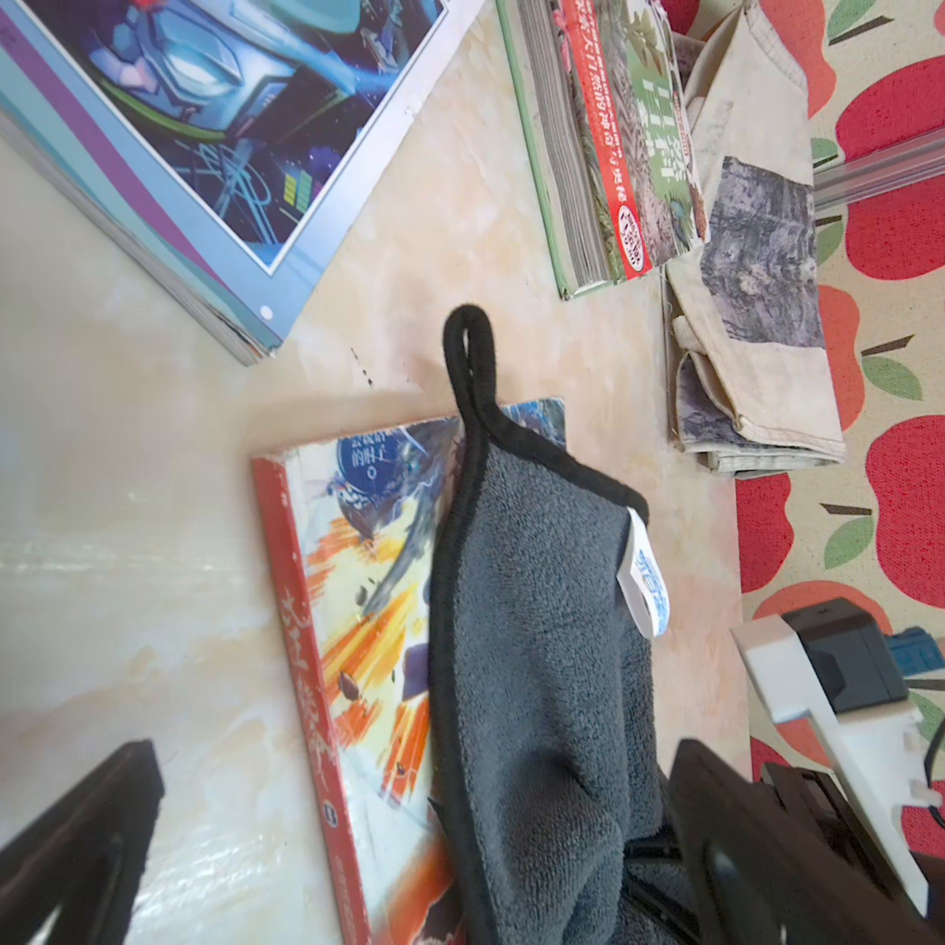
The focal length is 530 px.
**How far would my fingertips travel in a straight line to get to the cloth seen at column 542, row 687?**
109 mm

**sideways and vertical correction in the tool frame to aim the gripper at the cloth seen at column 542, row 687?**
right: 46 mm, then down: 66 mm

